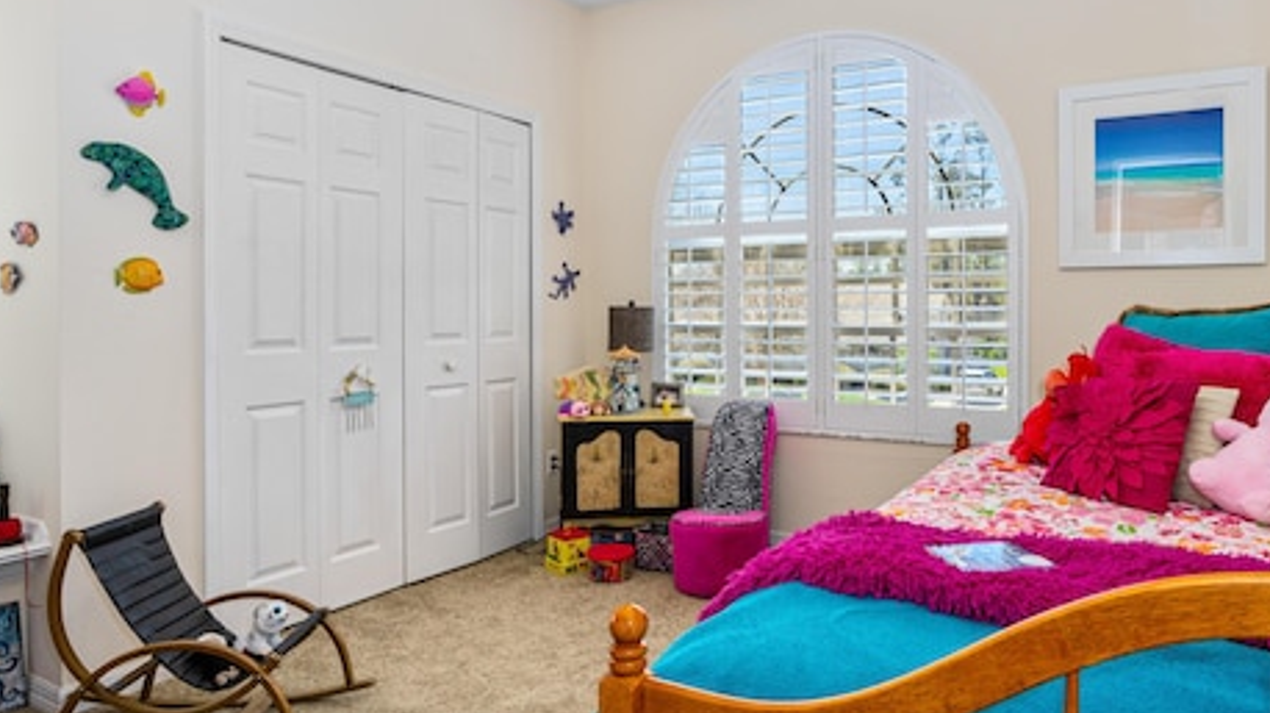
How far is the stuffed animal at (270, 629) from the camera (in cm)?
247.6
